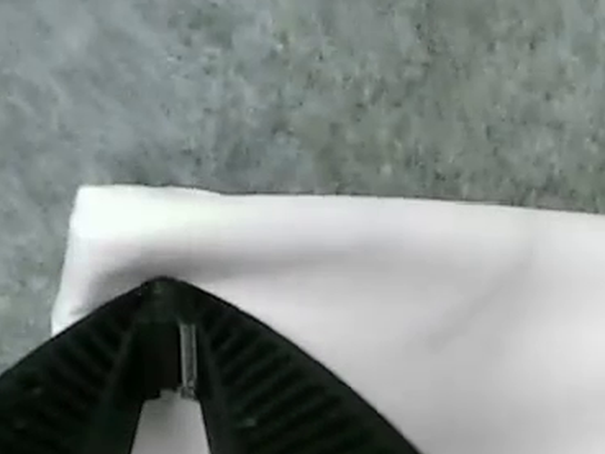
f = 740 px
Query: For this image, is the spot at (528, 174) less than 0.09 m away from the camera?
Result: Nope.
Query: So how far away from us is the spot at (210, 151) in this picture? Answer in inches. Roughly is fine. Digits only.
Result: 5
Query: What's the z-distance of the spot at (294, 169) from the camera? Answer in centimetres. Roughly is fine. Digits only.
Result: 13
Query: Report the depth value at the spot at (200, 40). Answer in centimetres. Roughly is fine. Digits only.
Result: 12
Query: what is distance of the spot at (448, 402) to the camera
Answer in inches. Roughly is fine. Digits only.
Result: 5
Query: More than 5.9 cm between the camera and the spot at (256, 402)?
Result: Yep.
